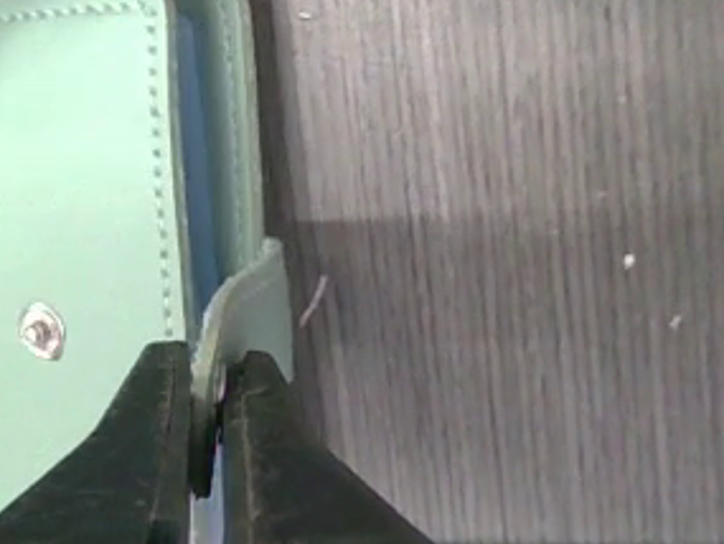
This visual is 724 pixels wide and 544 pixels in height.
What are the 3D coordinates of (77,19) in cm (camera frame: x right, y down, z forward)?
(-4.2, -3.8, 15.9)

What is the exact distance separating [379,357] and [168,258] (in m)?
0.042

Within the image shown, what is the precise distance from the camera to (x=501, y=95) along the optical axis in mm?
170

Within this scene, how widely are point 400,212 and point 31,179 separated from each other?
59 mm

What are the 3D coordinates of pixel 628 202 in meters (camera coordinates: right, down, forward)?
(0.039, -0.011, 0.171)

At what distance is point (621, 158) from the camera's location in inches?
6.66

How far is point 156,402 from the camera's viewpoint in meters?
0.118

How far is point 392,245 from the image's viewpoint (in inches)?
7.12

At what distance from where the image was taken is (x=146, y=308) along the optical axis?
0.169 meters

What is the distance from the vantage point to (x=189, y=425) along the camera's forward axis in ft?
0.381

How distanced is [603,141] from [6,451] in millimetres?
111

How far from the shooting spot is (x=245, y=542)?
0.275 ft

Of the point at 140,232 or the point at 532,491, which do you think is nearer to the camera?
the point at 140,232

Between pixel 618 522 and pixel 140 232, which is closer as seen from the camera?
pixel 140 232

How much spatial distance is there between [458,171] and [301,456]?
81 mm

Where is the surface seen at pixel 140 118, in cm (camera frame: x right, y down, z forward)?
(-3.3, -2.3, 16.0)

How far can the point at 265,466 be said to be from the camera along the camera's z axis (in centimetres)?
10.0

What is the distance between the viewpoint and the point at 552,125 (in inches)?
6.68

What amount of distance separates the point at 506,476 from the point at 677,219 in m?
0.051
